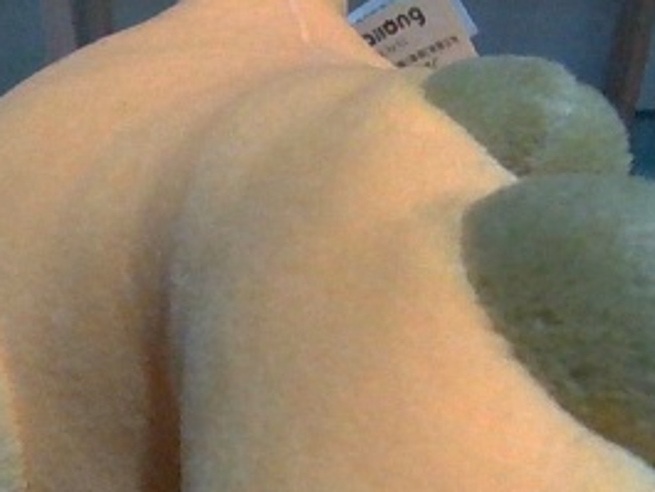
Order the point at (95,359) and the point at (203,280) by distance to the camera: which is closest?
the point at (203,280)
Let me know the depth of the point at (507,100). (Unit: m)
0.081 m
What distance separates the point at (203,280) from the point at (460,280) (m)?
0.026 m
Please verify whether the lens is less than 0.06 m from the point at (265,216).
no
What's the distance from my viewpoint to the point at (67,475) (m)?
0.110 m
